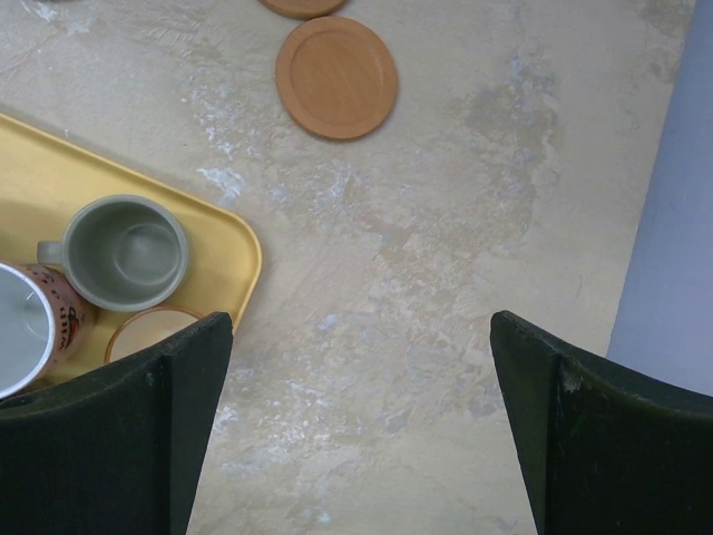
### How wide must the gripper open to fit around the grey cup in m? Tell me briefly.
Around 0.066 metres across.

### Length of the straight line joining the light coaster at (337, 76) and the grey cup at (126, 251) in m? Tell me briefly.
The distance is about 0.192 metres.

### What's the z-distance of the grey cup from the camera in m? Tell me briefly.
Approximately 0.287 metres.

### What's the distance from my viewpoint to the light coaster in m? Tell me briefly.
Its depth is about 0.320 metres.

